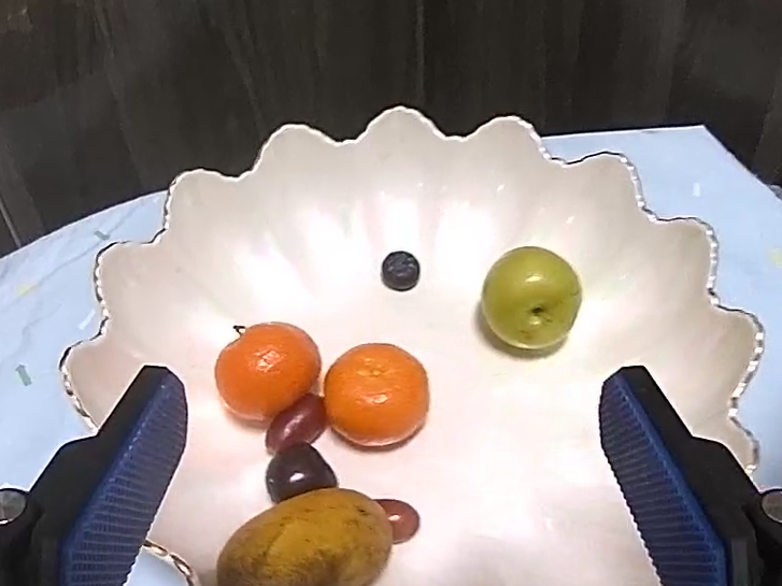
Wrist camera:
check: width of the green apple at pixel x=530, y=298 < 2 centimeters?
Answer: No
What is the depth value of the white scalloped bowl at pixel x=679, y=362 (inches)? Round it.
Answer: Estimated at 11 inches.
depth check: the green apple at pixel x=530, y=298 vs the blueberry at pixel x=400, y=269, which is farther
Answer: The blueberry is farther.
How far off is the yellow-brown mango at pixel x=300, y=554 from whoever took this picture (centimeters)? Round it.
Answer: Maybe 18 centimeters.
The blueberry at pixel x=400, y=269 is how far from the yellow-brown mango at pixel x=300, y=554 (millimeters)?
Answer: Roughly 182 millimeters in a straight line.
